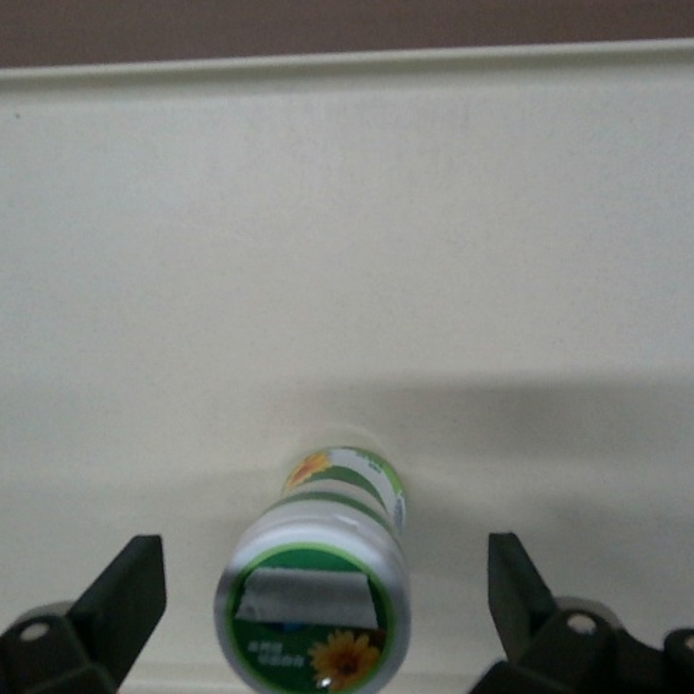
Reaching the green gum at (318, 586) means the fingers travel 2 millimetres left, 7 millimetres down and 11 millimetres back.
To point straight at the cream tray at (473, 245), the robot's hand shifts in its camera picture up.
The fingertips would come level with the cream tray at (473, 245) after a forward move of 75 millimetres.
Compared with the jaws, the cream tray at (473, 245) is off to the right.
